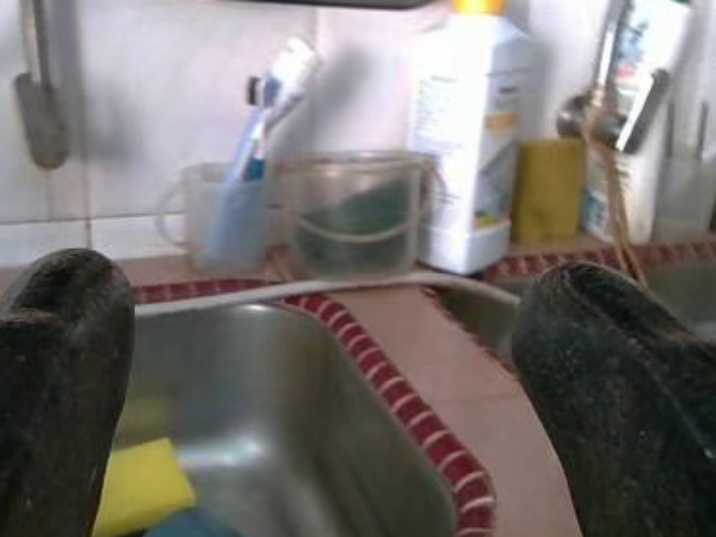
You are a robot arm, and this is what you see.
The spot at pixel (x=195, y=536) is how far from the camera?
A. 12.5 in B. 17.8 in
B
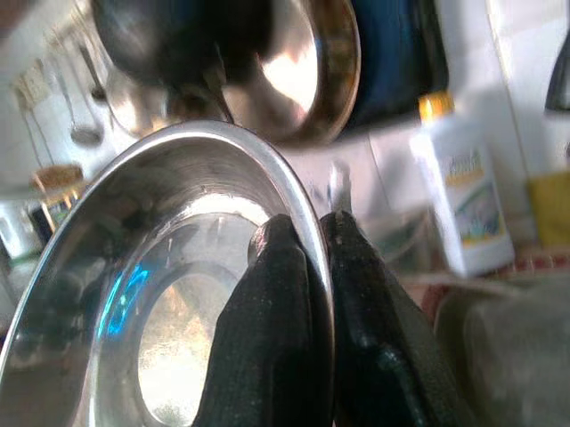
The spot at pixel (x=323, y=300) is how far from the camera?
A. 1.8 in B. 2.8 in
B
